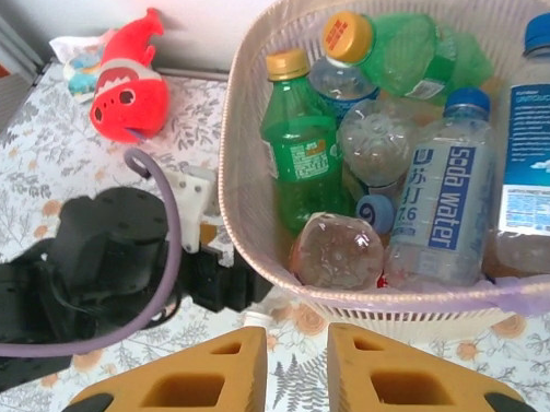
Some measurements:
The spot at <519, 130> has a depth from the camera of 9.9 inches.
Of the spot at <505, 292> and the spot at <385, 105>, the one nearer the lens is the spot at <505, 292>.
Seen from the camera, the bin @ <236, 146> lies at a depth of 11.6 inches.
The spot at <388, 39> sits 10.7 inches from the camera.
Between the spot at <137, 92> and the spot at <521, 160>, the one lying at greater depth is the spot at <137, 92>.
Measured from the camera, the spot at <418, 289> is 9.8 inches away.
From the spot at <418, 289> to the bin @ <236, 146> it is 5.8 inches.
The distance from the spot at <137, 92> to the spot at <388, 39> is 17.8 inches.
